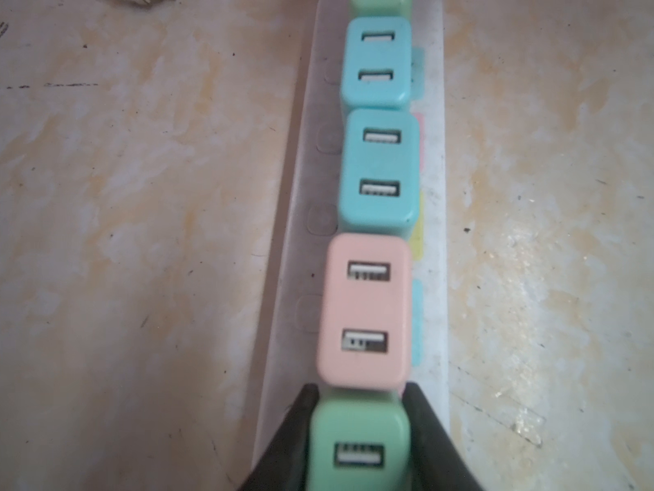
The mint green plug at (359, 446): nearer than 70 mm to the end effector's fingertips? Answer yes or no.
Yes
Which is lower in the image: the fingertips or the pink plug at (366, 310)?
The fingertips
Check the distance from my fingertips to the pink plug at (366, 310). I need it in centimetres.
4.0
